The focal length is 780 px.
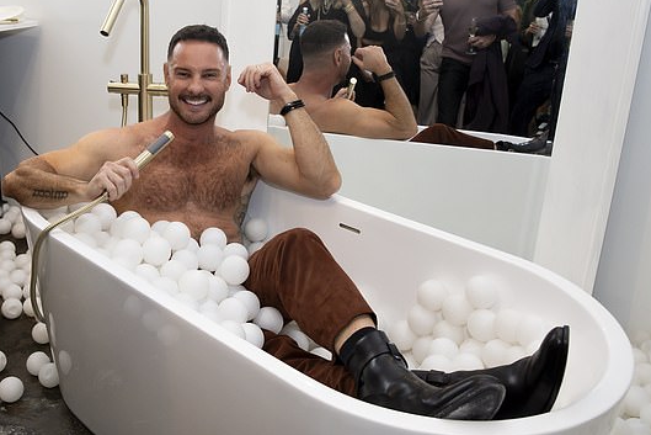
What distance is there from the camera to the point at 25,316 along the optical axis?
2489 millimetres

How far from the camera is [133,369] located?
1631 millimetres

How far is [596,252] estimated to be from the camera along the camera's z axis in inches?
93.6

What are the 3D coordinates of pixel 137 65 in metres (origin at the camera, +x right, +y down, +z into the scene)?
(-0.69, -0.56, 2.83)

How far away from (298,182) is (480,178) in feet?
2.24

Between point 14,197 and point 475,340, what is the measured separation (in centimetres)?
114

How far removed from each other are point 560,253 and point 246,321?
3.55ft

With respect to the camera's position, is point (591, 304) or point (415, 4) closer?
point (591, 304)

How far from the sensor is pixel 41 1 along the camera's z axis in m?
2.97

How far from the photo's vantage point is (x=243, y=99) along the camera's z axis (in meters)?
2.61

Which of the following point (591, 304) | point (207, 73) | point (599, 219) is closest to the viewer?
point (591, 304)

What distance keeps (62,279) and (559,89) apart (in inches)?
58.8

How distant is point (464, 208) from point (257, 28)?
89cm

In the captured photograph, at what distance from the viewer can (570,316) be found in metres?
1.62

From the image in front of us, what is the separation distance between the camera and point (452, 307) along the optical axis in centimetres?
180

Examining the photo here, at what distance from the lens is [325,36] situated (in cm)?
249

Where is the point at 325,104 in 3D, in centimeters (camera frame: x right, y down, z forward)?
(0, -37, 252)

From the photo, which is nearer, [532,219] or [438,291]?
[438,291]

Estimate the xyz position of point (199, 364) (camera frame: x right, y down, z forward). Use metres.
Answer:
(-0.23, 0.27, 1.45)

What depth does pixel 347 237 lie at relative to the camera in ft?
6.75

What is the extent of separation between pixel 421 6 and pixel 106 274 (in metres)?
1.31

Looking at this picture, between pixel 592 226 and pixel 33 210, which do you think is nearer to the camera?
pixel 33 210

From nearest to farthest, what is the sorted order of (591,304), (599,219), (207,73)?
(591,304)
(207,73)
(599,219)
